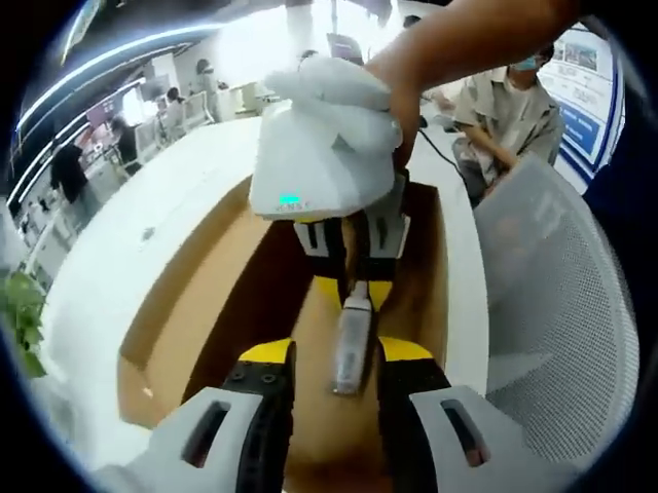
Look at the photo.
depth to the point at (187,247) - 24.6 cm
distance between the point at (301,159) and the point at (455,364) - 23.1 cm
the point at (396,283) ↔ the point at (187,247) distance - 27.6 cm
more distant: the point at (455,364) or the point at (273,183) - the point at (455,364)
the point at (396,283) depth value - 24.0 cm
